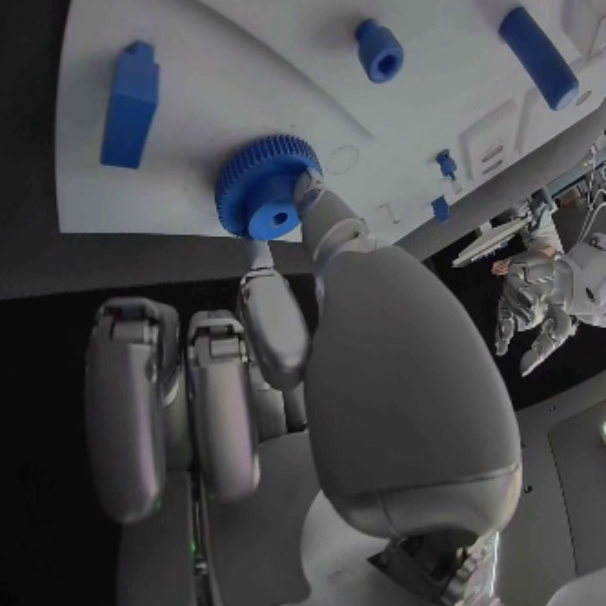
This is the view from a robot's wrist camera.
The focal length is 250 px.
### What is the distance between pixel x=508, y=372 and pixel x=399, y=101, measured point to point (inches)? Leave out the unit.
125.8

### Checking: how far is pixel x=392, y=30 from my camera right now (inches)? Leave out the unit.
2.4

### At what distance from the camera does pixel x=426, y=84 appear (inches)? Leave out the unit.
3.5

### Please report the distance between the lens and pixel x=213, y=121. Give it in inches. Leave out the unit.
3.4

